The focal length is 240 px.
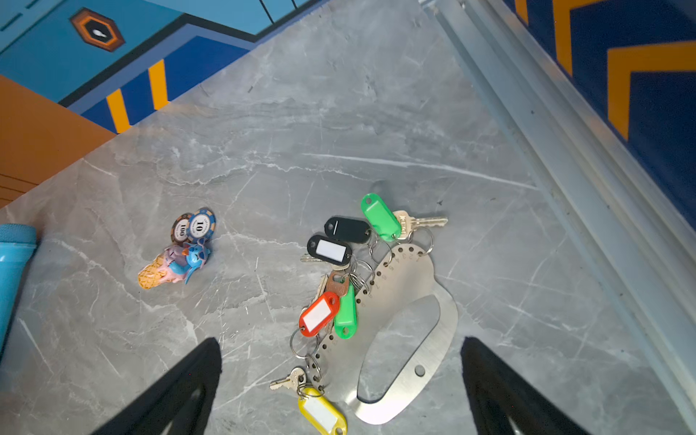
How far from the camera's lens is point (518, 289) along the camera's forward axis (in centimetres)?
19.4

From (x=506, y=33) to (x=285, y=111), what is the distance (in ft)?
0.884

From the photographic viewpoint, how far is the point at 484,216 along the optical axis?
0.215 metres

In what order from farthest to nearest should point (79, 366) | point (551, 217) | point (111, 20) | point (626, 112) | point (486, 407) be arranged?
point (79, 366)
point (111, 20)
point (626, 112)
point (551, 217)
point (486, 407)

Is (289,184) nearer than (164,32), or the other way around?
(289,184)

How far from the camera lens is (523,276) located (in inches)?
7.70

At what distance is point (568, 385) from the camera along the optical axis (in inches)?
6.76

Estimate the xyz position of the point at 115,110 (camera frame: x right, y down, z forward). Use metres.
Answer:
(-0.352, -0.146, 0.382)

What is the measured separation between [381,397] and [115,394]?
1.032 feet

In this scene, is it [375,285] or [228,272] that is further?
[228,272]

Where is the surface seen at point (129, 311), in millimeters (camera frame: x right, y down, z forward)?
(-267, 121, 311)

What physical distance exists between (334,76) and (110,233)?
0.385 m

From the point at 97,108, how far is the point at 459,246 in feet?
1.742

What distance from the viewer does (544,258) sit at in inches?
7.65

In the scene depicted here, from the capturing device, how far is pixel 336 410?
21.2cm

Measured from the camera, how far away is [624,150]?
0.224 m

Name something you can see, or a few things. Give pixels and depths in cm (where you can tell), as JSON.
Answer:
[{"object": "keys", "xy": [337, 284], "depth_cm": 23.6}, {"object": "keyring", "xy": [404, 274]}, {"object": "bench", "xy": [264, 150], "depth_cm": 31.1}]

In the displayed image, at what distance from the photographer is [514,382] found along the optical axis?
0.069 metres
